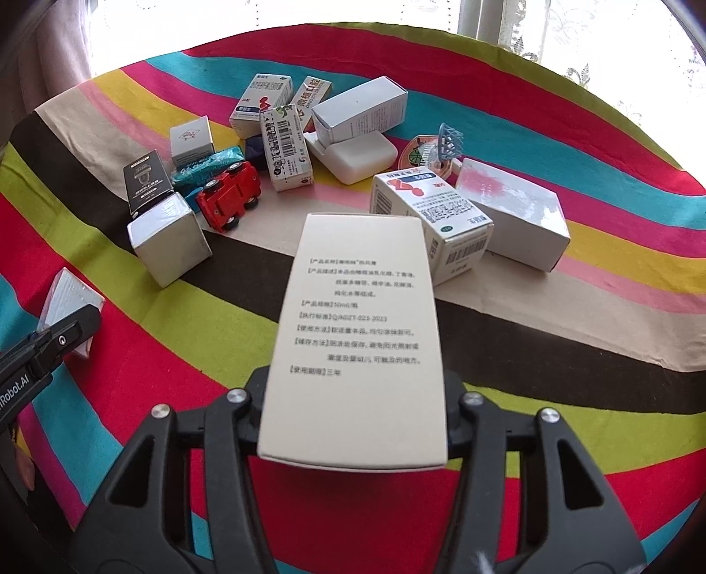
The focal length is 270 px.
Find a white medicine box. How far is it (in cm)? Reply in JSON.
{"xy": [354, 395], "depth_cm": 6.8}
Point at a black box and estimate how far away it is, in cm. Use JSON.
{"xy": [148, 184], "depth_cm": 15.0}
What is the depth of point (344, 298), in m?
0.087
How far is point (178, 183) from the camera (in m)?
0.174
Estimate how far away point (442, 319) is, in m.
0.135
